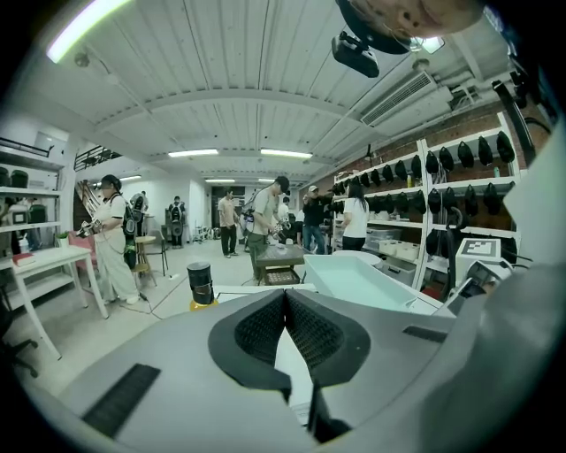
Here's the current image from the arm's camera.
* **est. distance pixel [191, 136] to pixel [240, 247] (feet):** 11.8
* **pixel [191, 136] depth beyond pixel [401, 201] (feet):** 3.5
* **depth reading for the bottle seen at [201, 286] (feet):** 0.6
* **pixel [197, 123] depth (feet):** 7.0
* **proximity winner pixel [240, 247] vs pixel [302, 180]:** pixel [240, 247]
